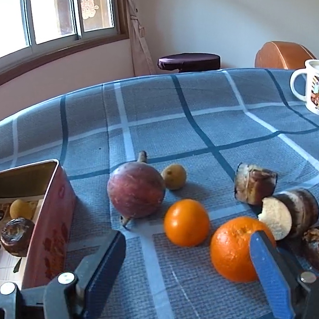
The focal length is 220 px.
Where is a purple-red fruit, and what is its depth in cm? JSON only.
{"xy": [135, 195], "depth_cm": 16.5}
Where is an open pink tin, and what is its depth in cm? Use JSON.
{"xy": [49, 219], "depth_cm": 14.9}
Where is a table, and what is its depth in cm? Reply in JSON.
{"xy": [228, 119], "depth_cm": 34.5}
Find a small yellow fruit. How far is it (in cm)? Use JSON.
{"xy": [20, 208], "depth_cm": 17.5}
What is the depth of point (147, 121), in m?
0.34
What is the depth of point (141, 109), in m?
0.34
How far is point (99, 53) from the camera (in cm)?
153.1
